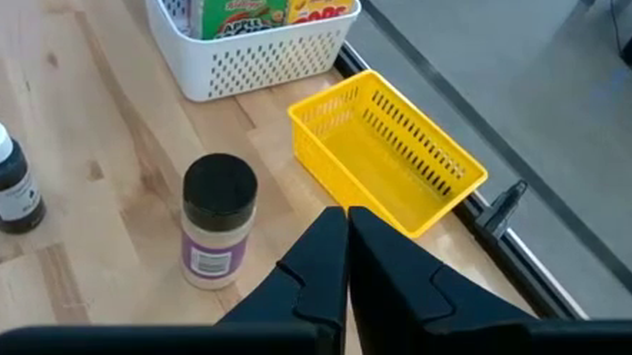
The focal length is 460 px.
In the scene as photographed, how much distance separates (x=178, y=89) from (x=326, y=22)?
0.160 meters

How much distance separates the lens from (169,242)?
0.367m

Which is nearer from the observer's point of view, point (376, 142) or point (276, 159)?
point (276, 159)

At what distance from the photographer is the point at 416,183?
450 millimetres

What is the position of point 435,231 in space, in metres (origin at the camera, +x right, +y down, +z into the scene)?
(0.107, 0.048, 0.424)

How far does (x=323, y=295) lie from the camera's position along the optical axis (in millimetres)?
66

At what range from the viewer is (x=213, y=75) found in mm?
419

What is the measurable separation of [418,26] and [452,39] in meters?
0.167

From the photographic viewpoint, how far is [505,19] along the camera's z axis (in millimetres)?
2322

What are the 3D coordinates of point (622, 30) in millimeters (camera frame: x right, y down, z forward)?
(1656, -791, 2483)

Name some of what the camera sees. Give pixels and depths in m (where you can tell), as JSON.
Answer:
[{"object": "white perforated bin", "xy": [240, 42], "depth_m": 0.398}, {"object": "empty-looking yellow mesh bin", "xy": [391, 155]}, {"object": "purple label", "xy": [212, 258], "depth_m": 0.314}]

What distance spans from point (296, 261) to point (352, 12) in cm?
41.2

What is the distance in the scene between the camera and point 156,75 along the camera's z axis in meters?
0.464

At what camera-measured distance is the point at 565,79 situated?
211.2cm

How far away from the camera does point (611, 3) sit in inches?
104.07

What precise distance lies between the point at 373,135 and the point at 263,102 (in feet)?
0.381

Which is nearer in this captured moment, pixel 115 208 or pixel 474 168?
pixel 115 208

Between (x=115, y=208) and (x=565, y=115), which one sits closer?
(x=115, y=208)
